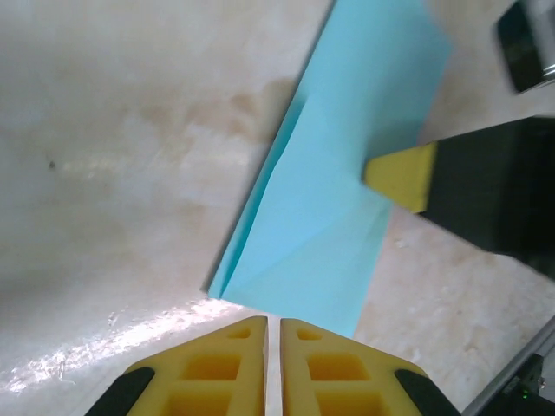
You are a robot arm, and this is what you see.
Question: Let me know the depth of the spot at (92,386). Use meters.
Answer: 0.118 meters

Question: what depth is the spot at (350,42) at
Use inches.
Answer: 6.7 inches

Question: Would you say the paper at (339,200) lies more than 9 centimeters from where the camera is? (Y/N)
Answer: Y

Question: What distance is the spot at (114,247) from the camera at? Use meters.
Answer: 0.116 meters

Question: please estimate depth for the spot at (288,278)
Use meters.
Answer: 0.166 meters

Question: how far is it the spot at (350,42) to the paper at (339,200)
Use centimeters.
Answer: 8.0 centimeters

